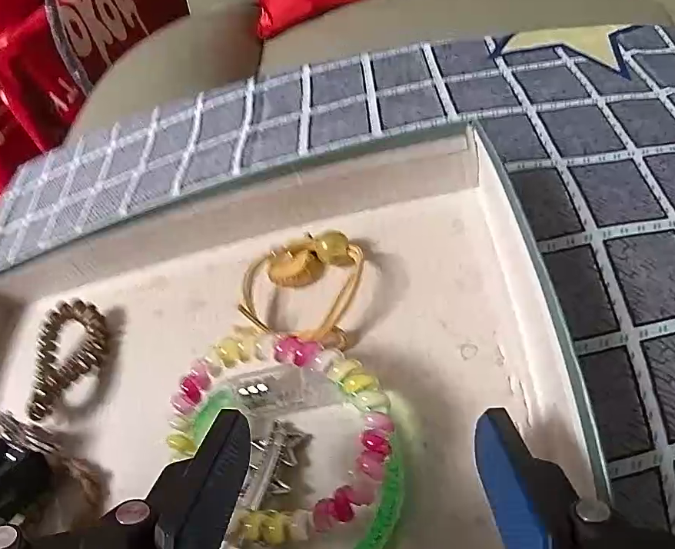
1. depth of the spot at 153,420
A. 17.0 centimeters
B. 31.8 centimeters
A. 17.0 centimeters
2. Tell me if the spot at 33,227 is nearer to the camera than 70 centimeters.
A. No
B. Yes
B. Yes
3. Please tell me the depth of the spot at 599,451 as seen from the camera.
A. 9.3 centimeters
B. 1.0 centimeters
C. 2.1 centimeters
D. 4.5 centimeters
A. 9.3 centimeters
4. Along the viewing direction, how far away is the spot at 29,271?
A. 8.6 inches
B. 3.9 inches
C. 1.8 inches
A. 8.6 inches
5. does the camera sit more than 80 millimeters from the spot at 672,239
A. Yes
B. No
A. Yes
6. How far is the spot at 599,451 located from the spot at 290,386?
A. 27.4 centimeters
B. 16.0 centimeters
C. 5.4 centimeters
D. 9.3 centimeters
D. 9.3 centimeters
